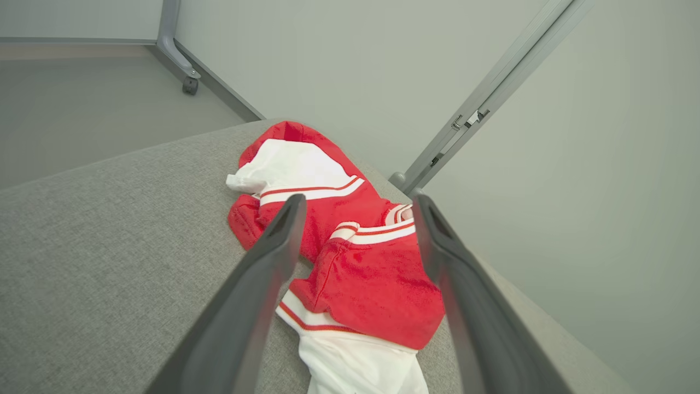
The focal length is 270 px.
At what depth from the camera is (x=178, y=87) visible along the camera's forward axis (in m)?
0.869

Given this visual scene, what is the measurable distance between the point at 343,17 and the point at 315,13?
7.5 centimetres

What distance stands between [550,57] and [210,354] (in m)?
0.654

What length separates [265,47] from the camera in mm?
744

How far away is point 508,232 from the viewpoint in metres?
0.649

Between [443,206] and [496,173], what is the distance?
152mm

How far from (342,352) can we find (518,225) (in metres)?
0.619

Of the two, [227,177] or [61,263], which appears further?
[227,177]

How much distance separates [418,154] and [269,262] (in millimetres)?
637

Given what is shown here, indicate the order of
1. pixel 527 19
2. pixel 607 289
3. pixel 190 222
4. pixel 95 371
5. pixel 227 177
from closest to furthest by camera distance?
pixel 95 371, pixel 190 222, pixel 227 177, pixel 527 19, pixel 607 289

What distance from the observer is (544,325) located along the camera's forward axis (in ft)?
1.016

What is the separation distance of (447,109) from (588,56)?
25.9 centimetres

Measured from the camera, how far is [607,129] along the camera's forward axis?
0.486m

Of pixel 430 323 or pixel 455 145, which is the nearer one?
pixel 430 323

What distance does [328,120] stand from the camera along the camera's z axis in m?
0.752

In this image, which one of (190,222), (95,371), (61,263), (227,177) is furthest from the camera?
(227,177)

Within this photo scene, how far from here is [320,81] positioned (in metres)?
0.708

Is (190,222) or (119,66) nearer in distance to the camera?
(190,222)

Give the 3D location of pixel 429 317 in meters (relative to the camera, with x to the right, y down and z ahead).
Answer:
(0.060, 0.097, 0.198)

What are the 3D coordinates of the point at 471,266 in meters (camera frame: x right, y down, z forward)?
(0.033, 0.021, 0.072)

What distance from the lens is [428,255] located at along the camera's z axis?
0.084 metres

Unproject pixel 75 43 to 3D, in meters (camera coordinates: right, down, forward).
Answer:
(-0.811, -0.427, 0.730)

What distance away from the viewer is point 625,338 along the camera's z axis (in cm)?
60.3
